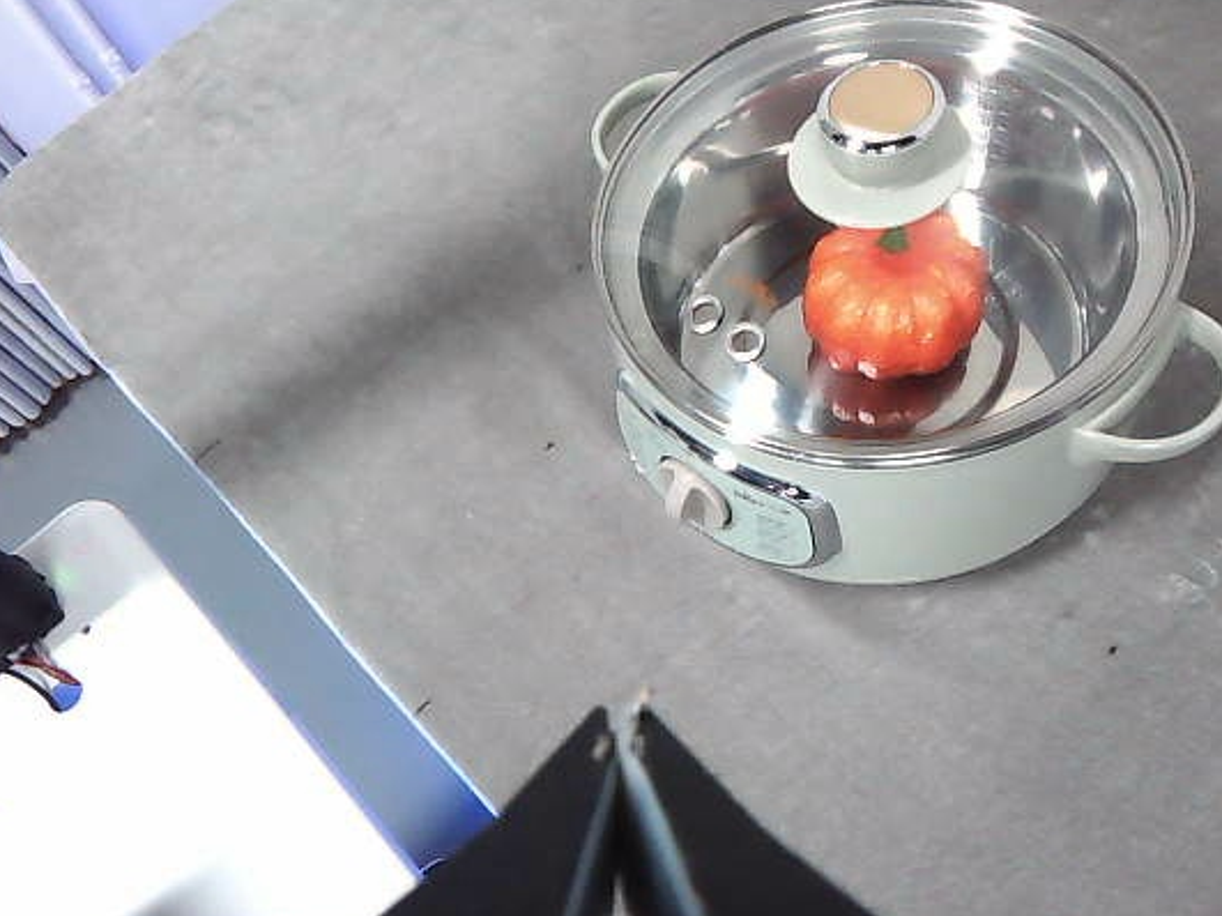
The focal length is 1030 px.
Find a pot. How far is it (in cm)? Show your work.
Position in the image: (914, 502)
Edge pixels: (616, 366), (1193, 207)
Apparent span = sqrt((1193 - 616)^2 + (366 - 207)^2) = 599 px
Actual span ≈ 23.4 cm
Depth = focal length * actual span / apparent span = 1030 * 23.4 / 599 = 40.2 cm
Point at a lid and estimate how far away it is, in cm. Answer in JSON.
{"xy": [891, 203], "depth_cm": 39.5}
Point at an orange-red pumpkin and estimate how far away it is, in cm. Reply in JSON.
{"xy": [896, 298], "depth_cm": 45.5}
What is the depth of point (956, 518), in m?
0.421
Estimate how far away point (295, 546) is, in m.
0.576
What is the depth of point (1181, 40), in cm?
61.4
